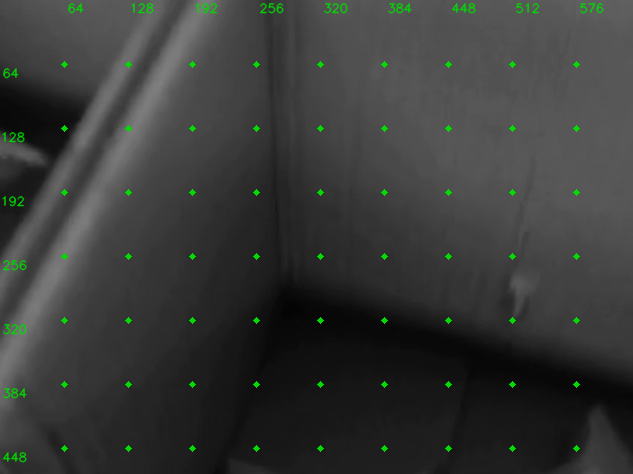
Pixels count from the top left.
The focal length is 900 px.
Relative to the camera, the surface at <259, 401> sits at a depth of 15.5 in.
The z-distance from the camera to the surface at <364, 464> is 14.8 in.
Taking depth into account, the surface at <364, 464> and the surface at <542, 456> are 3.0 in apart.
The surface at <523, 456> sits 15.0 in from the camera.
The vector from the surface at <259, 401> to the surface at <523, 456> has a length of 4.6 in.
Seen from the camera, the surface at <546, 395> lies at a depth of 15.7 in.
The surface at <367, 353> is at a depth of 16.1 in.
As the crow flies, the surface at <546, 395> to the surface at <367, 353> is 3.2 in.
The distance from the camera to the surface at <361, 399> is 15.5 in.
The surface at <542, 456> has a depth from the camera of 15.0 in.
